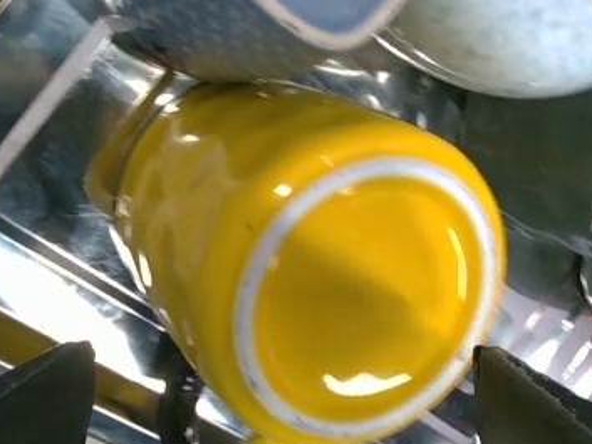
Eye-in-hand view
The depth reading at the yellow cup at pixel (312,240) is 0.14 metres.
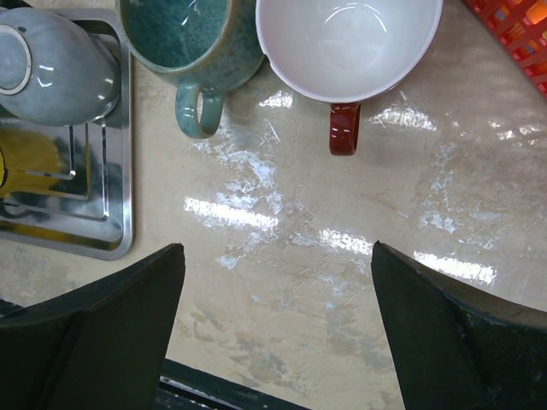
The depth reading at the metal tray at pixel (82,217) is 0.39 metres.
